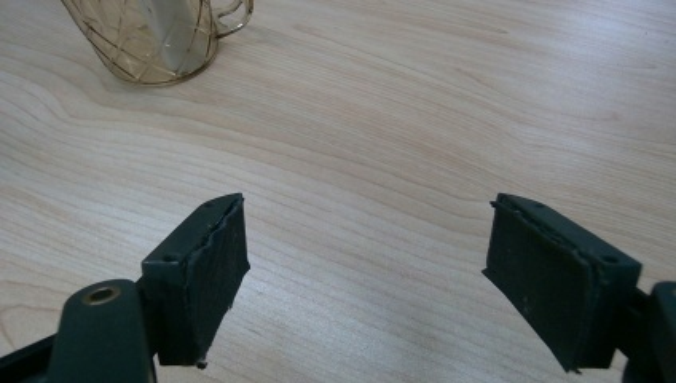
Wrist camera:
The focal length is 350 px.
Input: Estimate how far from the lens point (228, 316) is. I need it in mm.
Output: 137
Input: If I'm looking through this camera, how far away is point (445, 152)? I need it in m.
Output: 0.185
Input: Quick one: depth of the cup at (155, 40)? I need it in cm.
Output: 18.6
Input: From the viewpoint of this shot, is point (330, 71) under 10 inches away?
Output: Yes
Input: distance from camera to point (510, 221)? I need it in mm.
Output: 85
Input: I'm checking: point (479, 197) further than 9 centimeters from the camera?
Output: Yes
